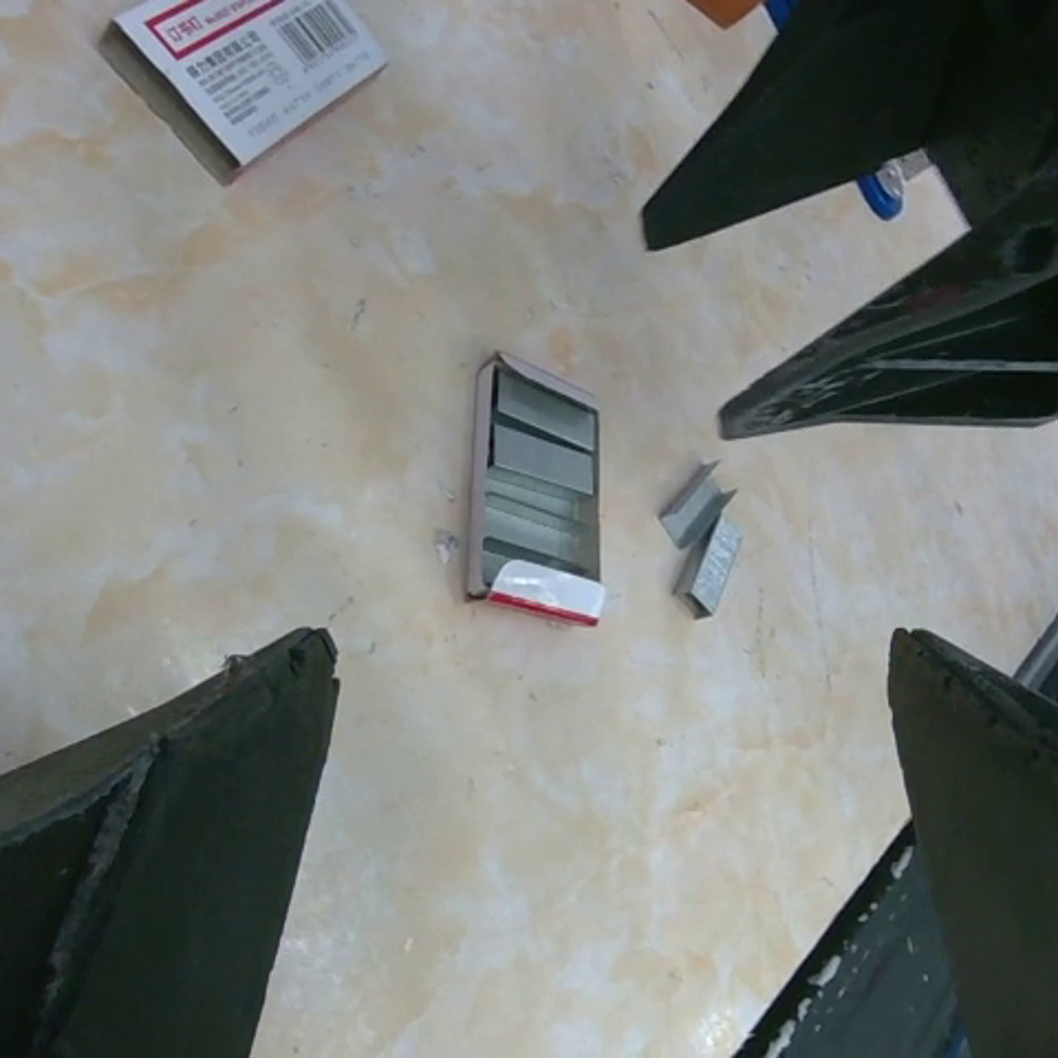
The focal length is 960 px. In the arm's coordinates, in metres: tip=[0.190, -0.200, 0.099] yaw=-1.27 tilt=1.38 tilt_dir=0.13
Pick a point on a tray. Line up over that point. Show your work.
Tray: pixel (543, 466)
Where the gripper would land: (338, 747)
Gap right in the picture ≈ 0.046 m
Gap up in the picture ≈ 0.085 m
Picture right, in the arm's axes = (cos(yaw), sin(yaw)) = (cos(-1.27), sin(-1.27)) = (0.296, -0.955)
Picture up, in the arm's axes = (-sin(yaw), cos(yaw)) = (0.955, 0.296)
Move = gap right × picture right + gap up × picture up = 0.046 × (0.296, -0.955) + 0.085 × (0.955, 0.296) = (0.095, -0.019) m
Target = tip + move = (0.190, -0.200) + (0.095, -0.019) = (0.285, -0.219) m
Length of the move = √(0.095² + (-0.019)²) = 0.097 m
Lined up before moving (within 0.02 m)? 0.097 ≥ 0.02, so no
